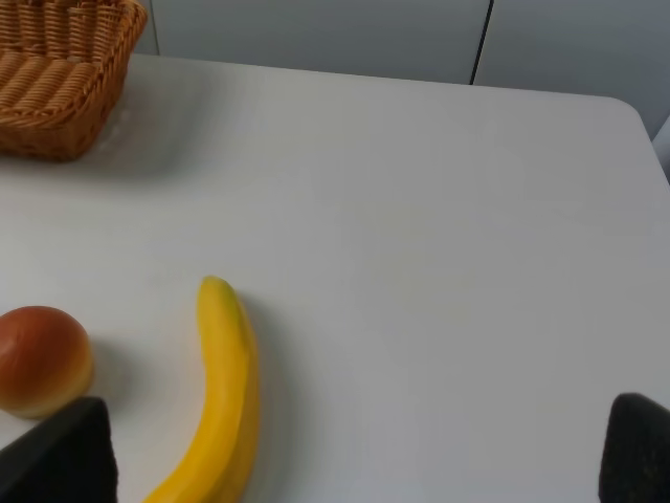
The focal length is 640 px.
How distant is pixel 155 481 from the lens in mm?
371

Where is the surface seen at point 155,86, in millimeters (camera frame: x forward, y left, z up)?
(635, 180, 164)

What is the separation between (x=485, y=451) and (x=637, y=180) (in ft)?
1.085

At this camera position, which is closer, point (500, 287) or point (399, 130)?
point (500, 287)

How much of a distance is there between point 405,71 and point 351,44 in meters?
0.075

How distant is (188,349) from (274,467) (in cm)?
10.2

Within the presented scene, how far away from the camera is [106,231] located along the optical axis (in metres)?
0.498

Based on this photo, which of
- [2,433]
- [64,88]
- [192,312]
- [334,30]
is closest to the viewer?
[2,433]

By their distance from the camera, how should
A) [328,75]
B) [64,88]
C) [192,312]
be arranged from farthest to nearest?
[328,75] > [64,88] > [192,312]

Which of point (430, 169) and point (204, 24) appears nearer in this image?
point (430, 169)

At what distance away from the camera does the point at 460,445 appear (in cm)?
40.2

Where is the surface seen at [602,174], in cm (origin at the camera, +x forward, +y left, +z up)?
(59.9, -24.7, 7.3)

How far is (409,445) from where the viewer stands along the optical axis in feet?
1.310

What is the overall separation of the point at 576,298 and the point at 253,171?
0.939ft

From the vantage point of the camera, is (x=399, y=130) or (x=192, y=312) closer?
(x=192, y=312)

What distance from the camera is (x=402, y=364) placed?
0.438 m

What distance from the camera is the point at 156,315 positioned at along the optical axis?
1.469 feet

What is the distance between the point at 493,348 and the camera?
17.88 inches

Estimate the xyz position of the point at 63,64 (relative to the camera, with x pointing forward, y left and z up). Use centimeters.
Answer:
(62.9, 26.7, 18.4)

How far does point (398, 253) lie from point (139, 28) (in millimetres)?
318

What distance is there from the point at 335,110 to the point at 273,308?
0.836ft

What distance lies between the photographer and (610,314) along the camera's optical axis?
0.486 metres

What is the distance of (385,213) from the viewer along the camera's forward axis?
0.539 meters
